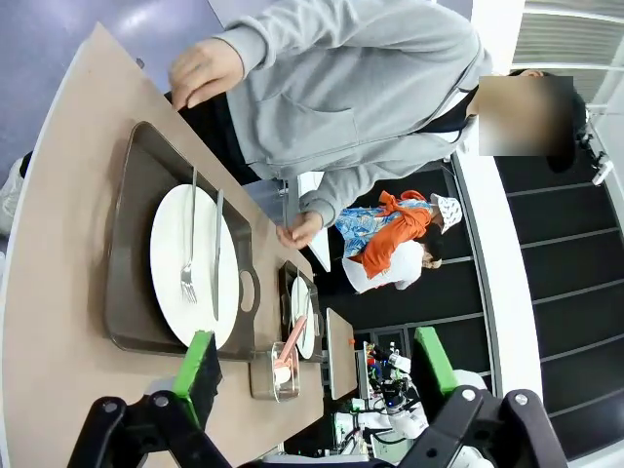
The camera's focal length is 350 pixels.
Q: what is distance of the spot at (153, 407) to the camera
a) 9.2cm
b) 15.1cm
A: a)
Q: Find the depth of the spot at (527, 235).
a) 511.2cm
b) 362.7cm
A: b)
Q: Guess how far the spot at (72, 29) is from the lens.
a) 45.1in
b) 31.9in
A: a)
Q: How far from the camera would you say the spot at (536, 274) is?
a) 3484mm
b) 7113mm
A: a)
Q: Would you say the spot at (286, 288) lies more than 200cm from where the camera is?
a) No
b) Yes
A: a)
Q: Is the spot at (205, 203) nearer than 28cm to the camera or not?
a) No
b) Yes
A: a)
